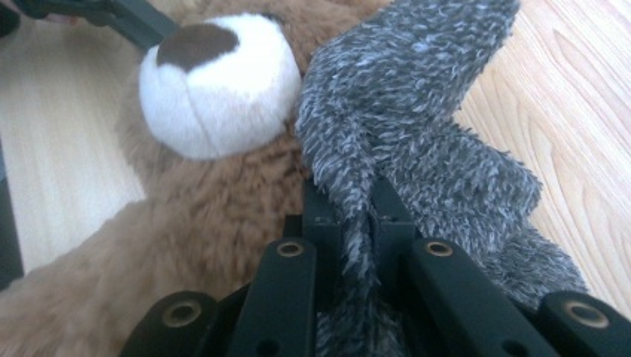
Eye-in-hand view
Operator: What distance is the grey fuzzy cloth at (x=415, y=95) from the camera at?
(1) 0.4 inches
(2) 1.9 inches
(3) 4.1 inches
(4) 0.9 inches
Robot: (3)
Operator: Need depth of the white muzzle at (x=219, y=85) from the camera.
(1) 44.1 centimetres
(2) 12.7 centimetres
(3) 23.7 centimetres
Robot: (2)
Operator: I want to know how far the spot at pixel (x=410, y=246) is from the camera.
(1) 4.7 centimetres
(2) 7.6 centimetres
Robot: (2)
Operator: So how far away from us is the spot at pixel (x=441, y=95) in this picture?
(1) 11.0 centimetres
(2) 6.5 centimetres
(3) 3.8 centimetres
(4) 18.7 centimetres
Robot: (1)
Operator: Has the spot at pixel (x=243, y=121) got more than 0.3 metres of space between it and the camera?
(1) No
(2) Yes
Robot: (1)
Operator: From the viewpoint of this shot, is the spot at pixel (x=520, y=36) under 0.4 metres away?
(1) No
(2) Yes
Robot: (2)
